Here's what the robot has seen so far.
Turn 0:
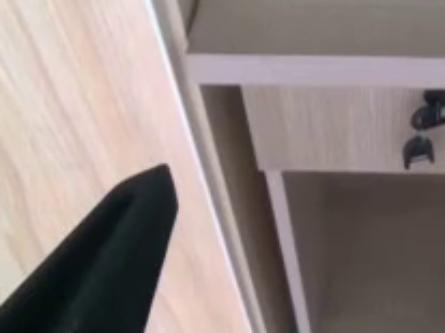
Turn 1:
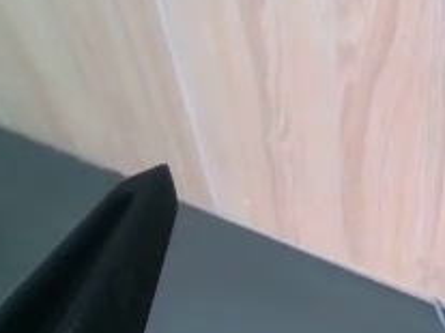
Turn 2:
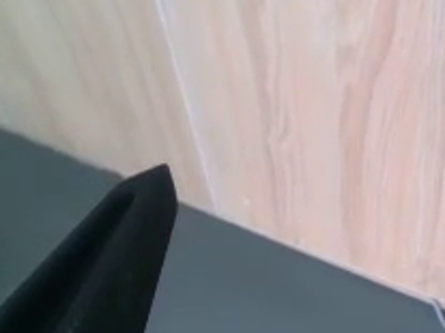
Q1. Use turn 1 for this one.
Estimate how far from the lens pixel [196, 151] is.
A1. Judging by eye, pixel [196, 151] is 40.4 in from the camera.

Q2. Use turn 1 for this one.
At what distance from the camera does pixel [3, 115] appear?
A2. The range from the camera to pixel [3, 115] is 50.3 in.

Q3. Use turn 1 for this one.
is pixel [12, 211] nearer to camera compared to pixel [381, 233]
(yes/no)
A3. No.

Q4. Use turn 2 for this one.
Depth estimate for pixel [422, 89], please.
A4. From where the picture was taken, pixel [422, 89] is about 27.9 in away.

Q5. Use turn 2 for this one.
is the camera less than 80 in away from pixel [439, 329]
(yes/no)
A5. Yes.

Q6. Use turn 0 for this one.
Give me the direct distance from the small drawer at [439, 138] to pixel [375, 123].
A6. The distance separating the small drawer at [439, 138] and pixel [375, 123] is roughly 2.1 in.

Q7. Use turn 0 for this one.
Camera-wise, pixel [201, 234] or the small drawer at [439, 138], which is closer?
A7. Depth-wise, of pixel [201, 234] and the small drawer at [439, 138], the nearer is the small drawer at [439, 138].

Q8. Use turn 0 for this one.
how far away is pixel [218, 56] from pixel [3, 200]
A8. Taking depth into account, pixel [3, 200] and pixel [218, 56] are 10.9 in apart.

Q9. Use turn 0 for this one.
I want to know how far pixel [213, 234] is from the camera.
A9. Pixel [213, 234] is at a depth of 26.5 in.

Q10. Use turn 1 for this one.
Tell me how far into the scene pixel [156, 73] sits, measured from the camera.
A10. The distance between the lens and pixel [156, 73] is 37.2 in.

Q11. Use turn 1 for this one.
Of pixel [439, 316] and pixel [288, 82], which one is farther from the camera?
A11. Of the pair pixel [288, 82] and pixel [439, 316], the one farther out is pixel [439, 316].

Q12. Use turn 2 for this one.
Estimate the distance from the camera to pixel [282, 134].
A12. Pixel [282, 134] has a depth from the camera of 35.0 in.

